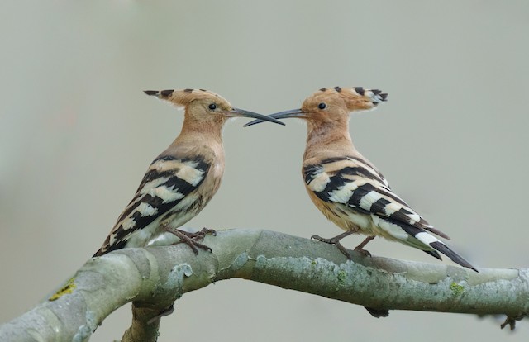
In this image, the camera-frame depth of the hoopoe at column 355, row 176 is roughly 0.886 m.
